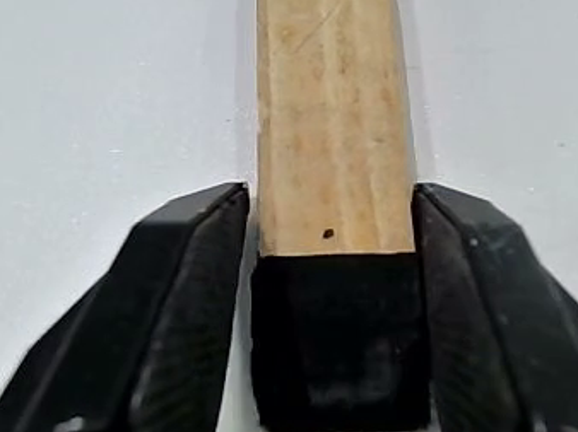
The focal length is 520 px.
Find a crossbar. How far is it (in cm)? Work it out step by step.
Location: (327, 43)
Opposite edges: (257, 97), (406, 97)
Apparent span = 406 - 257 = 149 px
Real span ≈ 2.9 cm
Depth = focal length * real span / apparent span = 520 * 2.9 / 149 = 10.1 cm
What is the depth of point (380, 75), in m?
0.101
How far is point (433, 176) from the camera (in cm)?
10.7
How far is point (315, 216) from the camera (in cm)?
9.4
